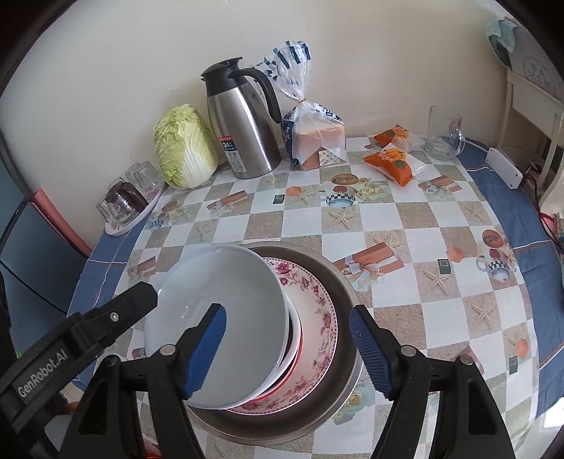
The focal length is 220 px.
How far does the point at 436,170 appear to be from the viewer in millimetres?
361

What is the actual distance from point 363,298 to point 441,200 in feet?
0.81

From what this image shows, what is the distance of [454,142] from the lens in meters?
0.32

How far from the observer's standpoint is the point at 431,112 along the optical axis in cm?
32.9

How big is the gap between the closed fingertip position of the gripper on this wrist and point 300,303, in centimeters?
11.8

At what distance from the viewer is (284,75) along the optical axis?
0.989 feet

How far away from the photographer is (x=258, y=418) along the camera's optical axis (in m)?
0.16

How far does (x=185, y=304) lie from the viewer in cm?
16.0

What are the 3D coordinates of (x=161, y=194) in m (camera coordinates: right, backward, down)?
(-0.370, -0.557, -0.164)

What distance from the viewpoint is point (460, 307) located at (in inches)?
8.30

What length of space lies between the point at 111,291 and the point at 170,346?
47.8 cm

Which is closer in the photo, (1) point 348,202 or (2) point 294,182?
(1) point 348,202

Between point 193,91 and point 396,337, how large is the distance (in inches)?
26.44

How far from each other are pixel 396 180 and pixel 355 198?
0.299ft

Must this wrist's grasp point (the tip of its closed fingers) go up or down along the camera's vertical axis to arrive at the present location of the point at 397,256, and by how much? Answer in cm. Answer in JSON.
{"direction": "up", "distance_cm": 2.6}

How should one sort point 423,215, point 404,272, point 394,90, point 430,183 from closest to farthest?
point 404,272
point 423,215
point 430,183
point 394,90

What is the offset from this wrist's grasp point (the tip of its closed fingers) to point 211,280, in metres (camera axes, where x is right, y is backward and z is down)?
(-0.060, -0.035, -0.012)

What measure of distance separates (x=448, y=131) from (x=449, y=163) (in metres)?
0.08

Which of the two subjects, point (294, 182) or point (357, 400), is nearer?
point (357, 400)

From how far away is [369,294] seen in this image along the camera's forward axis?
0.26 metres

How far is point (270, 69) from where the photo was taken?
0.31 m

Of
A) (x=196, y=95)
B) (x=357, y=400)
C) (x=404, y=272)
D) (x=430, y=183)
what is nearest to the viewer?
(x=357, y=400)

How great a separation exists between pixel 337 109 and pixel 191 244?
0.47m

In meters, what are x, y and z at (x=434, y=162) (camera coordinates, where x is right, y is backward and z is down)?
(0.337, -0.376, -0.195)

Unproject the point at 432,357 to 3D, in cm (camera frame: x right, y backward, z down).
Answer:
(17.6, -19.1, 13.0)

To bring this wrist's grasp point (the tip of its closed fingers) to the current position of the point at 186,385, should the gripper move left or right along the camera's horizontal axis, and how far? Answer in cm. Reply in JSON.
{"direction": "left", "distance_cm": 3.6}

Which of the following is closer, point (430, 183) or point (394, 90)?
point (430, 183)
